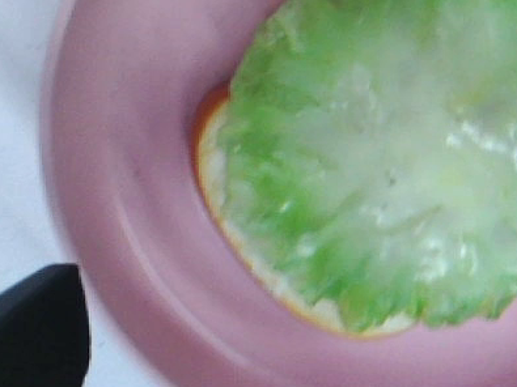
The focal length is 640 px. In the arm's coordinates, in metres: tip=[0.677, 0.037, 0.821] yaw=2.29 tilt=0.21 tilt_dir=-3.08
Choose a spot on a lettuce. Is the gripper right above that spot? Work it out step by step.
Lettuce: pixel (427, 132)
Going straight down, the gripper lands at: (316, 213)
Gap right in the picture ~ 0.029 m
Gap up in the picture ~ 0.022 m
Picture right, in the arm's axes = (cos(yaw), sin(yaw)) = (cos(2.29), sin(2.29)) = (-0.659, 0.752)
Picture up, in the arm's axes = (-sin(yaw), cos(yaw)) = (-0.752, -0.659)
Move = gap right * picture right + gap up * picture up = 0.029 * (-0.659, 0.752) + 0.022 * (-0.752, -0.659) = (-0.036, 0.007) m
Target = tip + move = (0.677, 0.037) + (-0.036, 0.007) = (0.641, 0.044) m
Length of the move = sqrt((-0.036)**2 + 0.007**2) = 0.037 m
Lined up (within 0.02 m)? 0.037 >= 0.02, so no
